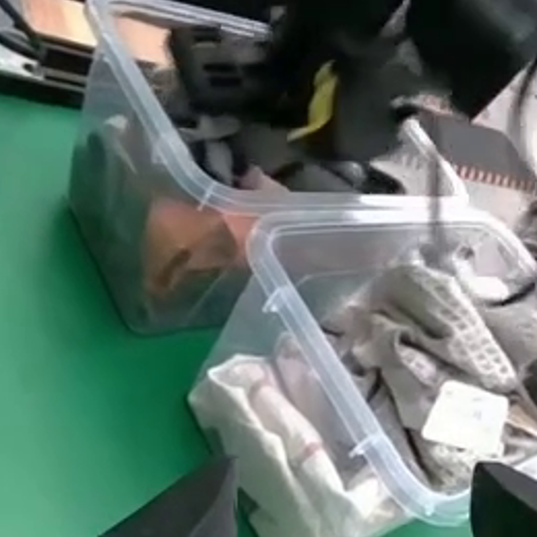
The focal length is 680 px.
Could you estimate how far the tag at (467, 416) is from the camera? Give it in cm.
28.6cm
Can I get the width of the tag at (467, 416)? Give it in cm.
2.6cm
